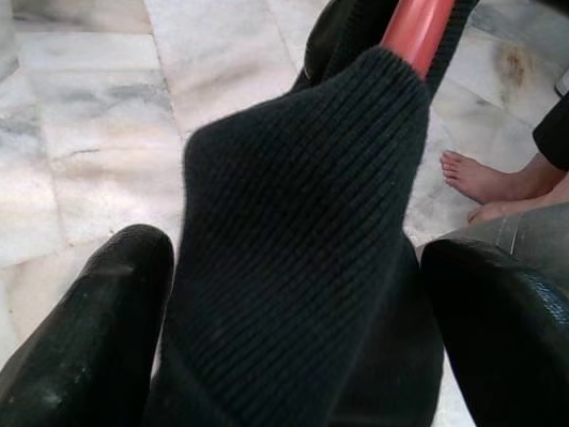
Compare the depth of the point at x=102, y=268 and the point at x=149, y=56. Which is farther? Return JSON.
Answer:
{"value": "point at x=149, y=56"}
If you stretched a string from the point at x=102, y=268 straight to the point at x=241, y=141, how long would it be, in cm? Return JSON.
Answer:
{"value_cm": 3.2}
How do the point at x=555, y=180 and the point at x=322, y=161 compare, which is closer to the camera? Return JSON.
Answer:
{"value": "point at x=322, y=161"}
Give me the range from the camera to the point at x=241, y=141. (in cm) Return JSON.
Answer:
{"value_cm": 6.6}
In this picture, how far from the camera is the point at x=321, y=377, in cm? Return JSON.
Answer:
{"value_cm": 6.0}
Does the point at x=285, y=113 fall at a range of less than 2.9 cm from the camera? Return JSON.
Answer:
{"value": false}
